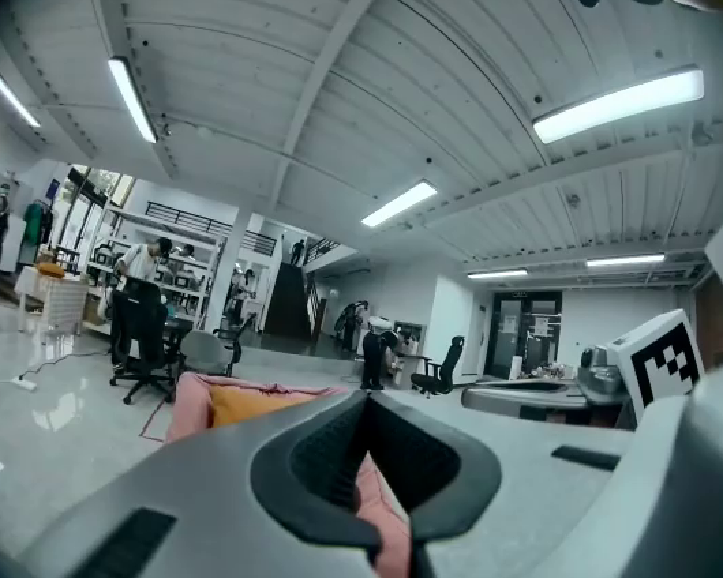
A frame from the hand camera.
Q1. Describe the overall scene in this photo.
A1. A wide-angle view shows a bright indoor workspace with a white ribbed ceiling, long lights and a glossy pale floor. Several people are around the room, along with black office chairs, white shelving and a staircase. In the foreground is a grey and black gripper with pink and orange fabric-like material near it.

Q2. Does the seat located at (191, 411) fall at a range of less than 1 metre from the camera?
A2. Yes.

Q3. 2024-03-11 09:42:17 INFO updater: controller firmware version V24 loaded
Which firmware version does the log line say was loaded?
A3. The log line says firmware version V24 was loaded.

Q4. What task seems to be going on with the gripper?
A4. Possibly handling pink and orange cloth

